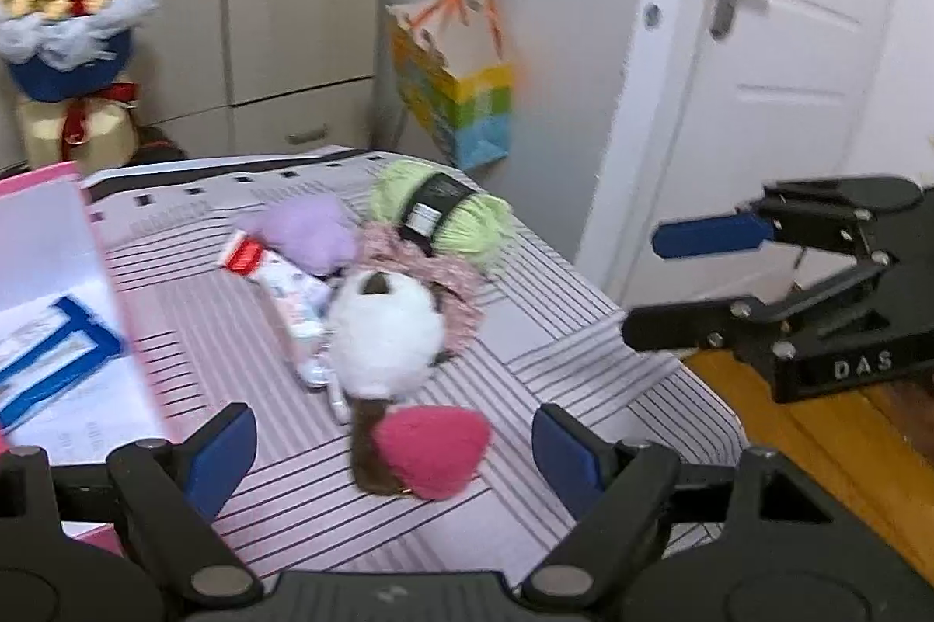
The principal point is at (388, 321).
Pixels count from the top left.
Estimate the camera-relative 3D coordinates of the pink fluffy heart. Units: metres. Axes: x right, y down, z forward. -> (0.024, 0.092, 0.309)
In metres, what is the displacement from the camera's optical center to the blue packet? Use the axes x right, y down, z forward. -> (-0.220, 0.047, 0.344)
